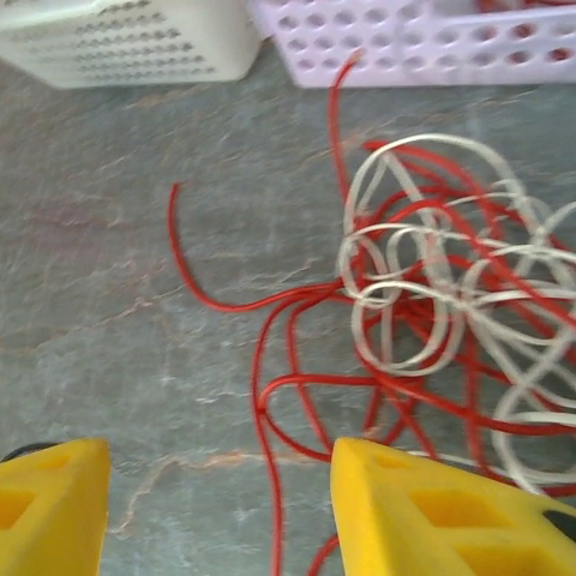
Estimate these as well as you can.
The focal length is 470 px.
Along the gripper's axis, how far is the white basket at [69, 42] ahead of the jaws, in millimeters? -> Approximately 270 mm
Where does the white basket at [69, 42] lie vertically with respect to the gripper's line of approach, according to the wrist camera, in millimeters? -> 81 mm up
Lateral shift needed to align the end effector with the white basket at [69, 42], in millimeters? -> 98 mm left
